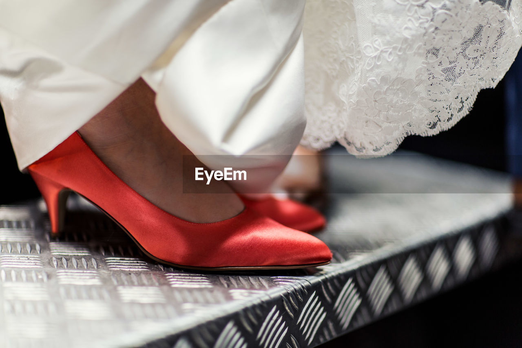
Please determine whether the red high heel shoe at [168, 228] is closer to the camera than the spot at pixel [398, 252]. Yes.
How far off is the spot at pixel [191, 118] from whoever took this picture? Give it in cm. 42.4 centimetres or so.
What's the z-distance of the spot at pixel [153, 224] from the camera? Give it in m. Looks like 0.487 metres.
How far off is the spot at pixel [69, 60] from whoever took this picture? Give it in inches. Maybe 16.9 inches.
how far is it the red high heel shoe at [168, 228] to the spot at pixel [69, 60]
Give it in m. Best guess: 0.143 metres.
